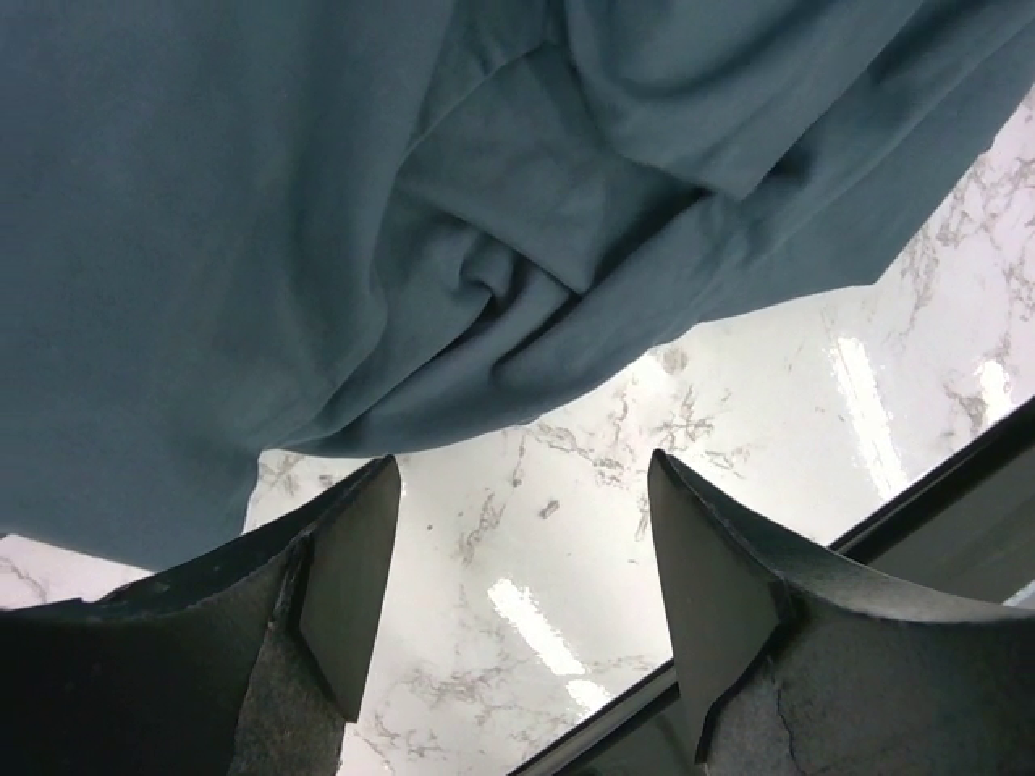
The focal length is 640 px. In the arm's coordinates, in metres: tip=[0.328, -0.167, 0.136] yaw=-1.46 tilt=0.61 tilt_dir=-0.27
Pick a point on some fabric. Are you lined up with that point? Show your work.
Fabric: at (343, 227)
Spot straight below the gripper: (454, 354)
Offset right in the picture ≈ -0.037 m
Offset up in the picture ≈ 0.051 m
Picture right, in the arm's axes = (cos(yaw), sin(yaw)) = (cos(-1.46), sin(-1.46)) = (0.111, -0.994)
Picture up, in the arm's axes = (-sin(yaw), cos(yaw)) = (0.994, 0.111)
Move = offset right · picture right + offset up · picture up = -0.037 · (0.111, -0.994) + 0.051 · (0.994, 0.111) = (0.047, 0.042) m
New position = tip + move = (0.328, -0.167) + (0.047, 0.042) = (0.375, -0.125) m
Distance to move = √(0.047² + 0.042²) = 0.063 m
Lined up (within 0.02 m)? 0.063 ≥ 0.02, so no
